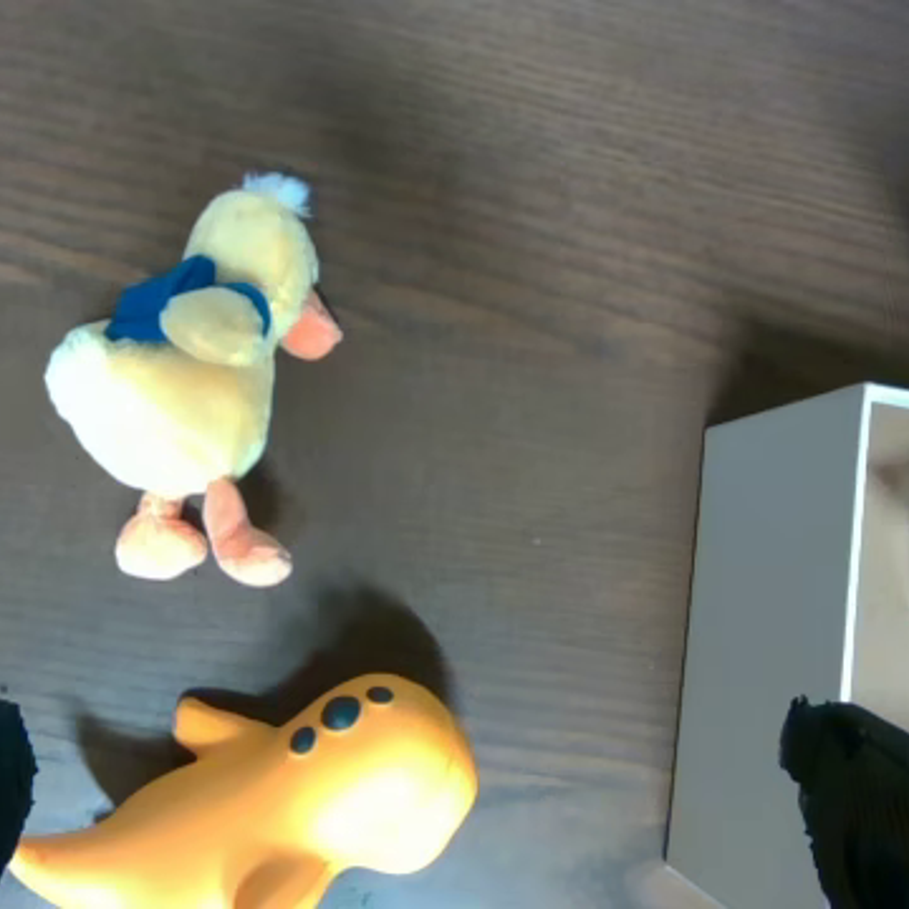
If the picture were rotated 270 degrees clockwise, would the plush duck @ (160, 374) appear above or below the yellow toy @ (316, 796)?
Below.
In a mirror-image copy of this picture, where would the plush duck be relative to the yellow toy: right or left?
Right.
